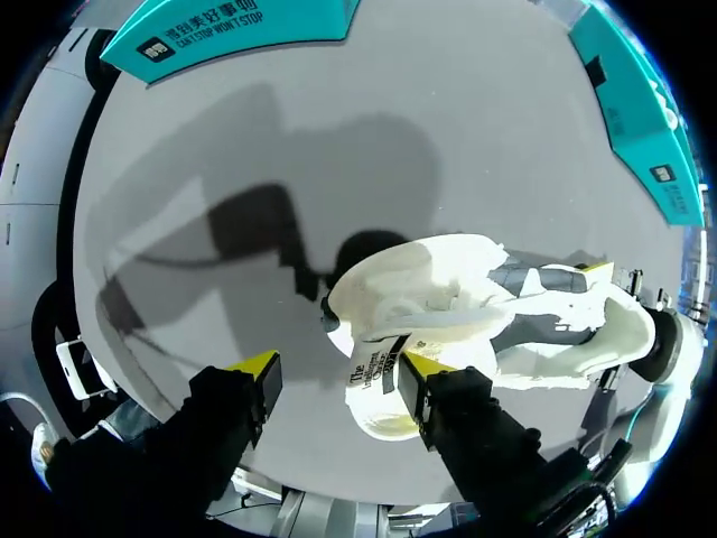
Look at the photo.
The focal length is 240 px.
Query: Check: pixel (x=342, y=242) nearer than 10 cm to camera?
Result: Nope
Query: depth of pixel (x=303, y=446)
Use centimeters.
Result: Maybe 23.1 cm.
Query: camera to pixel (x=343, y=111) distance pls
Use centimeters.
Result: About 18.5 cm.
